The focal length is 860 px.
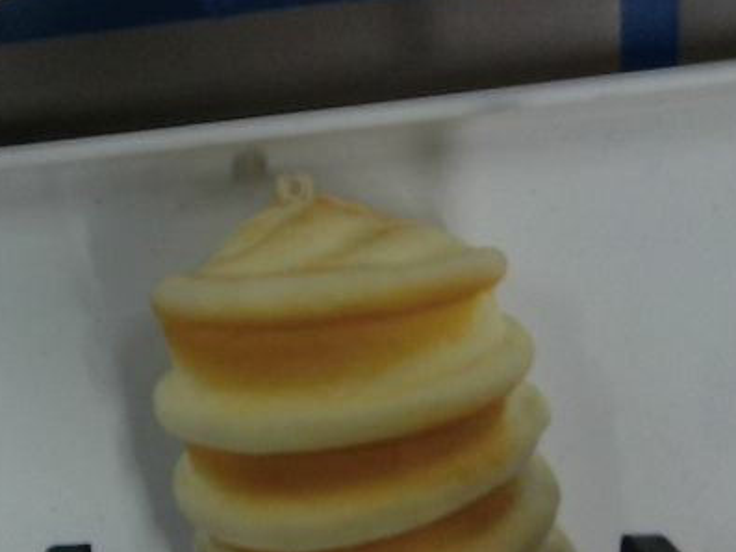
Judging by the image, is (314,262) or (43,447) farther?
(43,447)

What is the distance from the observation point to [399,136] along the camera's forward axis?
0.15 meters

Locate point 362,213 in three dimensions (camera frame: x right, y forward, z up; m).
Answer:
(-0.001, 0.142, 0.010)

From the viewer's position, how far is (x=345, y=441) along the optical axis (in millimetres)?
128

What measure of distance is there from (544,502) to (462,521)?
0.059ft

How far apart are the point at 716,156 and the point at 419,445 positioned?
2.98 inches

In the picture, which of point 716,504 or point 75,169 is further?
point 716,504

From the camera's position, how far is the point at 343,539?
5.21 inches

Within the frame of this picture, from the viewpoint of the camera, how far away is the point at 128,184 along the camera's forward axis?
153 mm

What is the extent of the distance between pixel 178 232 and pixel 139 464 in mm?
52

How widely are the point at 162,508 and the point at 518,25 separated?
12.0 centimetres

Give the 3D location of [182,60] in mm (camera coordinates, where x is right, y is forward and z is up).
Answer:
(-32, 146, 38)

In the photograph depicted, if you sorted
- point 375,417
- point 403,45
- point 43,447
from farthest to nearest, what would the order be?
point 43,447 → point 403,45 → point 375,417

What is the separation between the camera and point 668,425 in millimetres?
178

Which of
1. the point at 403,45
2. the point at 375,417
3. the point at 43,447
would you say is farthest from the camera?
the point at 43,447

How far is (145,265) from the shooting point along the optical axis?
0.521 feet

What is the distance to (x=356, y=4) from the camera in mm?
144

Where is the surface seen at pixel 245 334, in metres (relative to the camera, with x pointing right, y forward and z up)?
(-0.018, 0.128, -0.009)

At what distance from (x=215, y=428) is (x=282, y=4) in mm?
71

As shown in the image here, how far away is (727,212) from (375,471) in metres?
0.08

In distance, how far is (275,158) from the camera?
152 millimetres

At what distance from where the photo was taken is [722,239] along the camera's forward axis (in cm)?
16.3
